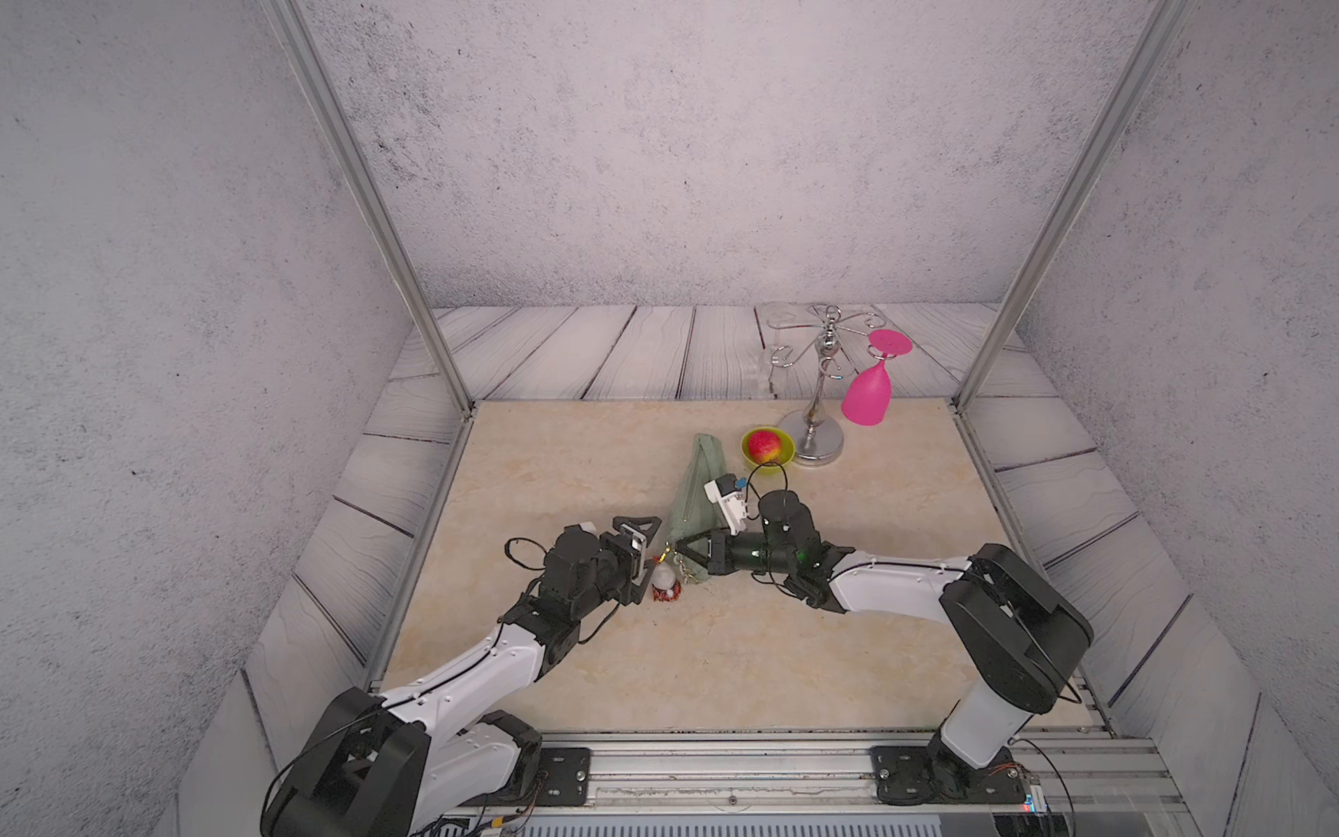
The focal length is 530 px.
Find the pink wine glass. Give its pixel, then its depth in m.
(865, 400), 0.992 m
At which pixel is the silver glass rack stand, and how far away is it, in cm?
(814, 437), 114.8 cm
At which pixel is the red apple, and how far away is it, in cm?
(766, 448), 106.5 cm
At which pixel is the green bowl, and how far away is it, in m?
(768, 450), 1.068 m
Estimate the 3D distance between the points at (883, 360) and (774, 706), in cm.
60.2
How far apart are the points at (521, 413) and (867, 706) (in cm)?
92.3
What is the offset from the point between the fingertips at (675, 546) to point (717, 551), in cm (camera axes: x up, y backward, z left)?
0.3, 5.1, -6.3
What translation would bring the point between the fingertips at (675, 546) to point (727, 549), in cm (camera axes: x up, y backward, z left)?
0.9, 7.1, -7.7
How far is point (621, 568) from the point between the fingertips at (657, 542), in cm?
11.0
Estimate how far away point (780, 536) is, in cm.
70.7
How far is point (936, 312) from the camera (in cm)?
109.7
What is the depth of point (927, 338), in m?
1.14
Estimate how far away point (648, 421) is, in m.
1.21
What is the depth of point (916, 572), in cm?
56.4
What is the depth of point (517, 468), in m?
1.12
